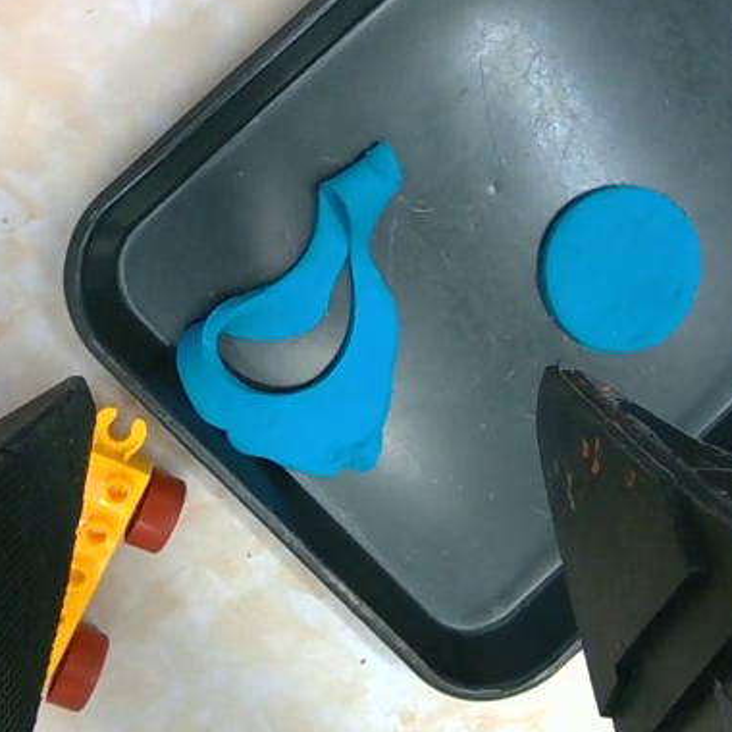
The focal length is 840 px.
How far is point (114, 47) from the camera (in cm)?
28.4
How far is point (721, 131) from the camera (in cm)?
31.9
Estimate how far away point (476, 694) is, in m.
0.307
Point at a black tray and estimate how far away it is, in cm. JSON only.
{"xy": [719, 14], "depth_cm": 31.3}
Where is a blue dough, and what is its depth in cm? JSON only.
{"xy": [311, 428], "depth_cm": 30.3}
